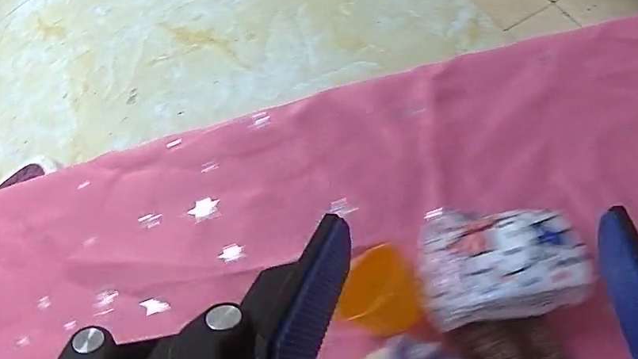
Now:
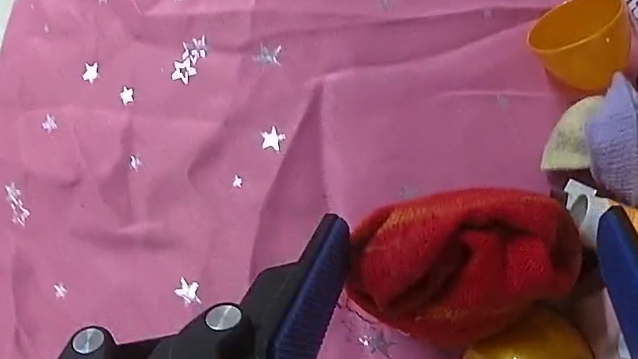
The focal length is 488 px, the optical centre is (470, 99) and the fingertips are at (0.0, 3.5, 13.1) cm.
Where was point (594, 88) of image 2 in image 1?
[392, 337]
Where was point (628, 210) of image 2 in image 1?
out of view
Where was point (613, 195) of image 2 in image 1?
out of view
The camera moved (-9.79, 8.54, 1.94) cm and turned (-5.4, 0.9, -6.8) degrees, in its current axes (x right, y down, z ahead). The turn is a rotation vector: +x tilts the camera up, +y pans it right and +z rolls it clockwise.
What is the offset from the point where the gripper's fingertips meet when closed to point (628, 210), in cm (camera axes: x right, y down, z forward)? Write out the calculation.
Same point in image 1: out of view, so can't triangulate
Estimated depth ~ 14.6 cm
Right of the camera ~ 5.0 cm
Down from the camera ~ 3.5 cm
Offset = (right, down, depth) - fingertips = (5.0, 3.5, 14.6) - (0.0, 3.5, 13.1) = (5.0, 0.0, 1.5) cm
Between the fingers? no
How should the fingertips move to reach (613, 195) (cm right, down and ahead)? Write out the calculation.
Same point in image 1: out of view, so can't triangulate
Estimated depth ~ 15.8 cm
Right of the camera ~ 4.8 cm
Down from the camera ~ 3.2 cm
Offset = (right, down, depth) - fingertips = (4.8, 3.2, 15.8) - (0.0, 3.5, 13.1) = (4.8, -0.3, 2.7) cm
Between the fingers? no
